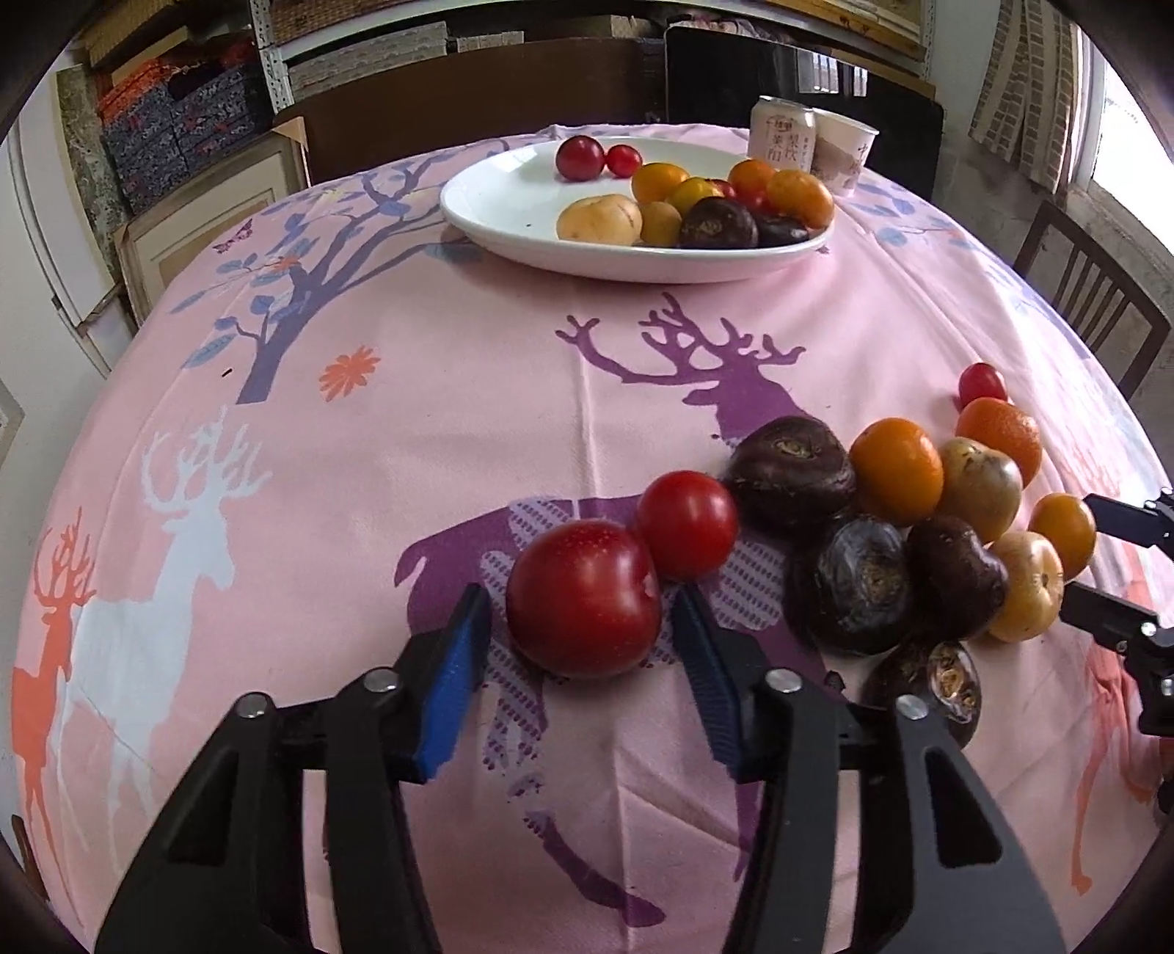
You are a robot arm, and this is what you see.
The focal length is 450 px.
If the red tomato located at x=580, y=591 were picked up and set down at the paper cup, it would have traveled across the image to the right.
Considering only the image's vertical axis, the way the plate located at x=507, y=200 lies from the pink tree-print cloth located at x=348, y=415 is up.
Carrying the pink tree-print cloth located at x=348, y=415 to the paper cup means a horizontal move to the right in the frame.
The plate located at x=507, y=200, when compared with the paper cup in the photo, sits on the left.
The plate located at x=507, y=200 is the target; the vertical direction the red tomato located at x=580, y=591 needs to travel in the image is up.
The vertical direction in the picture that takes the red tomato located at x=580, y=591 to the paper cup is up.
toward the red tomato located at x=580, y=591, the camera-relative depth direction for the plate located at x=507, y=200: closer
